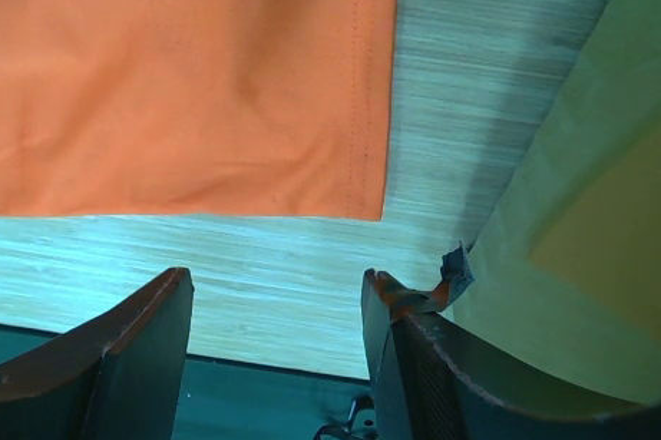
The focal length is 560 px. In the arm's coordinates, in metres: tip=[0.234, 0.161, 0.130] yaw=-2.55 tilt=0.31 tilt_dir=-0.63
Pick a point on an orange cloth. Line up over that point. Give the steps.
Orange cloth: at (58, 42)
Going straight down, the gripper lands at: (308, 105)
Error right in the image ≈ -0.109 m
Error up in the image ≈ 0.025 m
Image right, in the arm's axes = (cos(yaw), sin(yaw)) = (cos(-2.55), sin(-2.55)) = (-0.830, -0.558)
Image up, in the arm's axes = (-sin(yaw), cos(yaw)) = (0.558, -0.830)
Move = error right × image right + error up × image up = -0.109 × (-0.830, -0.558) + 0.025 × (0.558, -0.830) = (0.104, 0.040) m
New position = tip + move = (0.234, 0.161) + (0.104, 0.040) = (0.338, 0.201) m
Distance to move = √(0.104² + 0.040²) = 0.111 m
Lined up before the move (within 0.02 m)? 0.111 ≥ 0.02, so no
